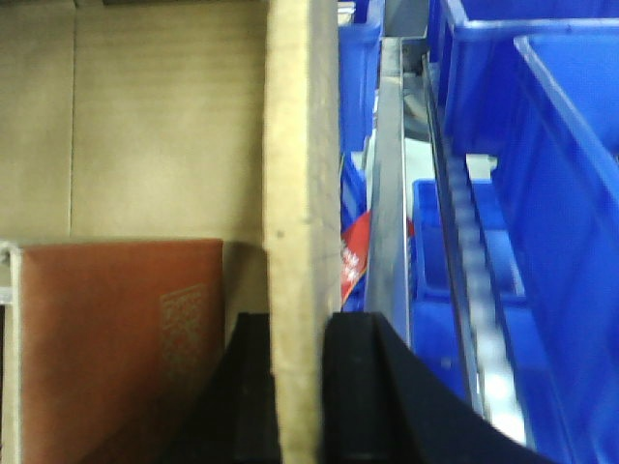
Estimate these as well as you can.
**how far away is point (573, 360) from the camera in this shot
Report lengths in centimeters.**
I'd say 35.2 cm.

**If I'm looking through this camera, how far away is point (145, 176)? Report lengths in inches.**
About 9.9 in.

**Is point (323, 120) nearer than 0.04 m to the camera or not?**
Nope.

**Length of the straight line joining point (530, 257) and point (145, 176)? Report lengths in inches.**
Close to 12.0 in.

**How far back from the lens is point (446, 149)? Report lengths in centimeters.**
About 62.8 cm from the camera.

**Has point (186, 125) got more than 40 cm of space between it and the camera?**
Nope.

